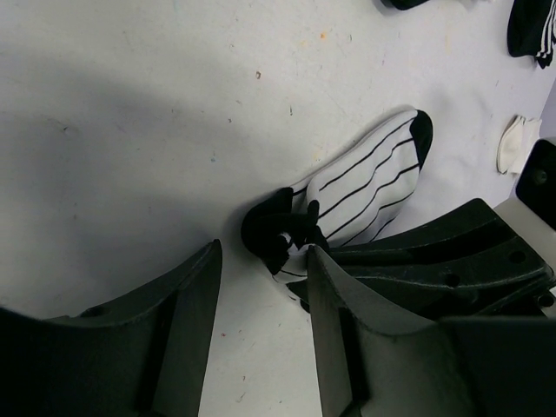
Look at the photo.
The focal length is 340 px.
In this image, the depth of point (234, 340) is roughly 0.18 metres.
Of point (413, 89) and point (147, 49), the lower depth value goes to point (147, 49).
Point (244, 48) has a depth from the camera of 0.13 metres.
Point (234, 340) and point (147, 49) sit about 0.14 metres from each other.
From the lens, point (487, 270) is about 0.17 metres away.
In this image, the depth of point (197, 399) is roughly 0.11 metres.
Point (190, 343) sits 0.10 metres from the camera.
